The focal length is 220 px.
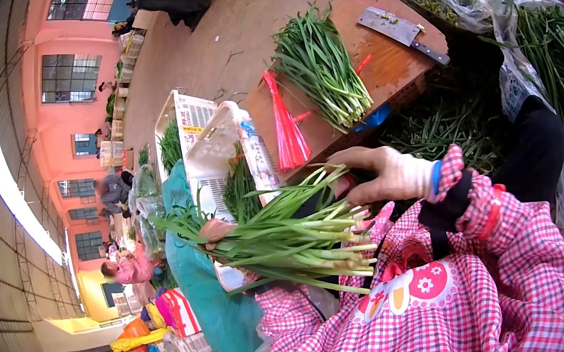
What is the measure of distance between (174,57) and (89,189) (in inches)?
215.42

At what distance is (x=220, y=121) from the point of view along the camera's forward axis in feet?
2.75

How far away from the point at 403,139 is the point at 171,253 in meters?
1.09

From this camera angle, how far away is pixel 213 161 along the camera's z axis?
1065 millimetres

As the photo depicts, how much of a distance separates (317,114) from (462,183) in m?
0.41

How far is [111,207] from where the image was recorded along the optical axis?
91.60 inches

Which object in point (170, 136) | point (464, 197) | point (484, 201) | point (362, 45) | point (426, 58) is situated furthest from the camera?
point (170, 136)

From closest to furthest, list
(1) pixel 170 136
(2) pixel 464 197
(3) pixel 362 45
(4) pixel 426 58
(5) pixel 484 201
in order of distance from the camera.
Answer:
(5) pixel 484 201 → (2) pixel 464 197 → (4) pixel 426 58 → (3) pixel 362 45 → (1) pixel 170 136

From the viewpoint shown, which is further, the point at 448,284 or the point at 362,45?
the point at 362,45

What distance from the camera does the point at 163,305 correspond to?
1.66m

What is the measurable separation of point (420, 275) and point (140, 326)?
280.0 centimetres

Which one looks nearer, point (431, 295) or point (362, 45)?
point (431, 295)

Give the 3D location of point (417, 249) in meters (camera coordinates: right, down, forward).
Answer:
(0.223, 0.121, 0.303)

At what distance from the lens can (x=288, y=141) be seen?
644 millimetres

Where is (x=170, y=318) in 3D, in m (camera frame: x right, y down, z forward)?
(-1.086, 1.360, 1.613)

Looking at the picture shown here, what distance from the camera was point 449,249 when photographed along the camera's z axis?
28.9 cm

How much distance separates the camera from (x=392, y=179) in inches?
9.95

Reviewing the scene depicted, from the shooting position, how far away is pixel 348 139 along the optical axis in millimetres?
680

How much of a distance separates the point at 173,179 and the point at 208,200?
9.75 inches

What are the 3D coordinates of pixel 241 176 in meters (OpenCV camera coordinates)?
(-0.169, 0.003, 0.925)

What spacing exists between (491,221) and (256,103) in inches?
28.94

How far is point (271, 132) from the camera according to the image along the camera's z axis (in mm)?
689

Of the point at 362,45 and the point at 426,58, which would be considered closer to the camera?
the point at 426,58
